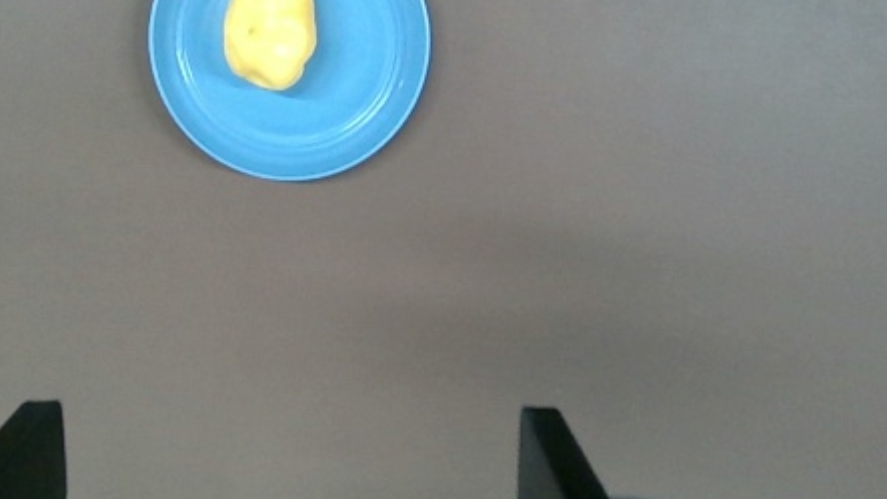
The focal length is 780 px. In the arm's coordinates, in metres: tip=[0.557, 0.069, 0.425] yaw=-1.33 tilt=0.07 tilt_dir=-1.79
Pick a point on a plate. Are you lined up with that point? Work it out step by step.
Plate: at (315, 129)
Spot straight below the gripper: (295, 142)
Offset right in the picture ≈ 0.015 m
Offset up in the picture ≈ 0.009 m
Picture right, in the arm's axes = (cos(yaw), sin(yaw)) = (cos(-1.33), sin(-1.33)) = (0.238, -0.971)
Picture up, in the arm's axes = (-sin(yaw), cos(yaw)) = (0.971, 0.238)
Move = offset right × picture right + offset up × picture up = 0.015 × (0.238, -0.971) + 0.009 × (0.971, 0.238) = (0.012, -0.012) m
Target = tip + move = (0.557, 0.069) + (0.012, -0.012) = (0.569, 0.057) m
Length of the move = √(0.012² + (-0.012)²) = 0.017 m
Lined up (within 0.02 m)? 0.017 < 0.02, so yes
